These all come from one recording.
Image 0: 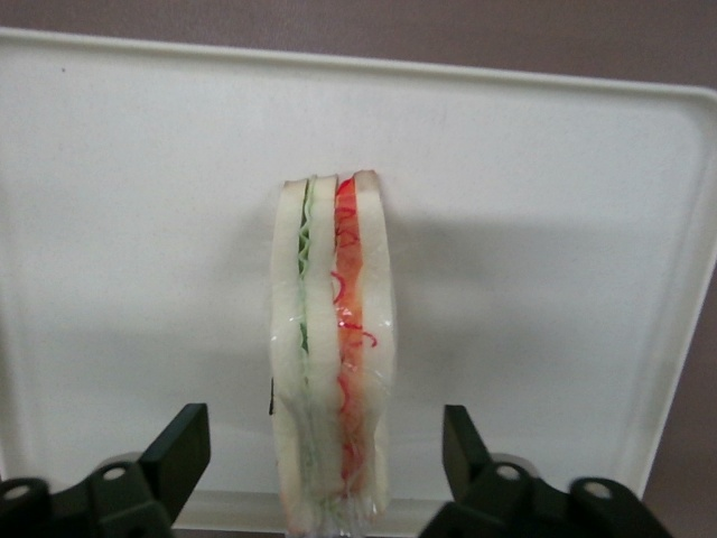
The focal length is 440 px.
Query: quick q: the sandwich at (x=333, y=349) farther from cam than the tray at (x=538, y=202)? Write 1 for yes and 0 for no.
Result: 0
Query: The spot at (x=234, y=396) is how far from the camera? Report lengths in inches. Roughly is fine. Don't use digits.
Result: Ten inches.
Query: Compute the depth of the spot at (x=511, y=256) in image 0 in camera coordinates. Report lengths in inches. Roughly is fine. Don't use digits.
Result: Nine inches.
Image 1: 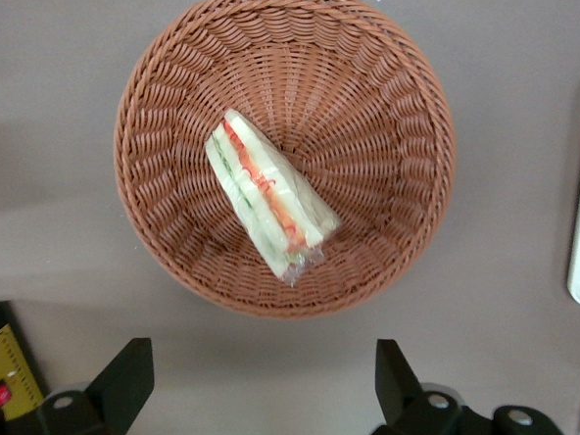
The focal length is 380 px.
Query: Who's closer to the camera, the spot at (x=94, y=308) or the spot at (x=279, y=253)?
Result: The spot at (x=279, y=253).
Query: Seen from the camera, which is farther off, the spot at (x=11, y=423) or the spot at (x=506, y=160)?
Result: The spot at (x=506, y=160).
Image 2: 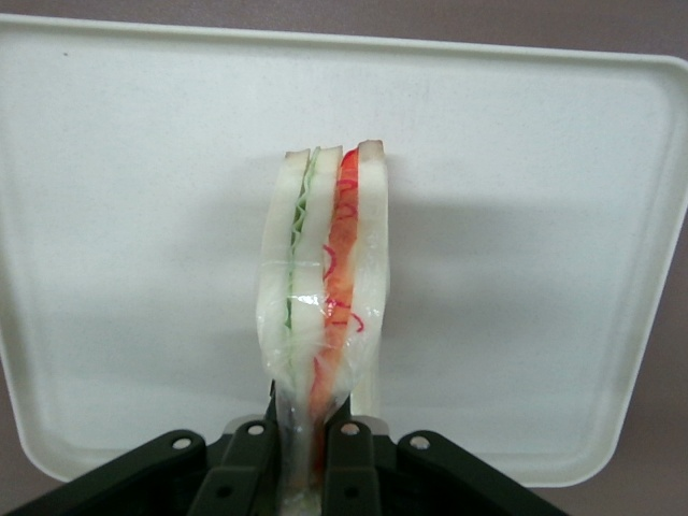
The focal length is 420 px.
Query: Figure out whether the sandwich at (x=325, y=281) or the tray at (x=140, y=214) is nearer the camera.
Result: The sandwich.
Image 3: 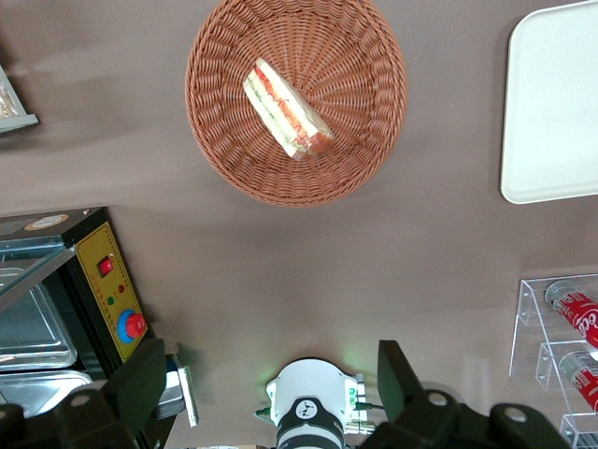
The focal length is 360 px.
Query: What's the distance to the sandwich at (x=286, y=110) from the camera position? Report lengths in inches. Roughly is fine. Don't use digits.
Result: Seventeen inches.
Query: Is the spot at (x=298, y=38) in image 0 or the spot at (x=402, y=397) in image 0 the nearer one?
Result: The spot at (x=298, y=38) in image 0.
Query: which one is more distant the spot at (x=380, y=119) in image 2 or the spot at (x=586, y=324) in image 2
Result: The spot at (x=586, y=324) in image 2.
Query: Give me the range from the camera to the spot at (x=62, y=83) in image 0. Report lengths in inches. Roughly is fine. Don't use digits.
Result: Eight inches.
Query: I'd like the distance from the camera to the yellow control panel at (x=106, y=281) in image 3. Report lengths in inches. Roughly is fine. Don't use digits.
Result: Twenty-four inches.
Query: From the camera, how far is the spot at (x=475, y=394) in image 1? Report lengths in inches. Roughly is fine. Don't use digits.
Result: Nineteen inches.
